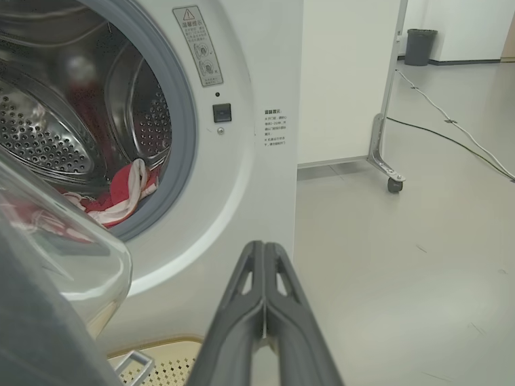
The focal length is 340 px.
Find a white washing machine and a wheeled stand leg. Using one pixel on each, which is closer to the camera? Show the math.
White washing machine: at (204, 13), depth: about 32.1 cm
Wheeled stand leg: at (394, 178), depth: about 111.1 cm
Depths: 32.1 < 111.1
Closer: white washing machine
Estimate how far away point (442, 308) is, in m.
0.718
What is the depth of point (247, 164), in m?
0.420
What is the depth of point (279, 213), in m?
0.468
